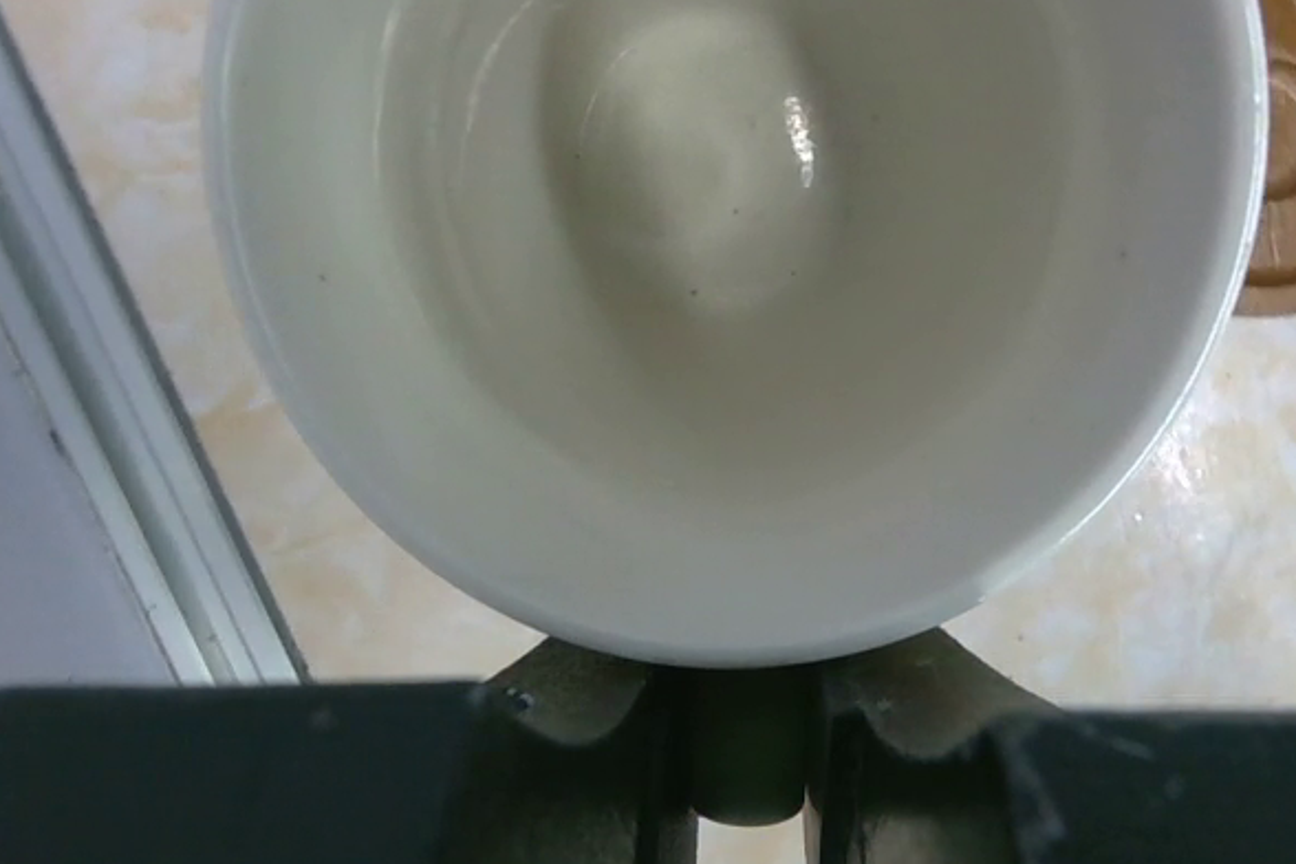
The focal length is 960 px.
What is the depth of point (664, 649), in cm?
8.3
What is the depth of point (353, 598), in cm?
27.0
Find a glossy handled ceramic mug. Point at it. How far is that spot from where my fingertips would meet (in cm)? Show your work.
Where the fingertips would meet: at (754, 523), depth ≈ 14.9 cm
Glossy handled ceramic mug: at (702, 397), depth ≈ 11.3 cm
Forward = object depth − fingertip depth = 11.3 − 14.9 = -3.6 cm
Right of the fingertips ≈ -0.6 cm
Down from the fingertips ≈ -1.9 cm
Distance = √(forward² + right² + down²) = √((-3.6)² + (-0.6)² + (-1.9)²) = 4.1 cm
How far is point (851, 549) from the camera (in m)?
0.09
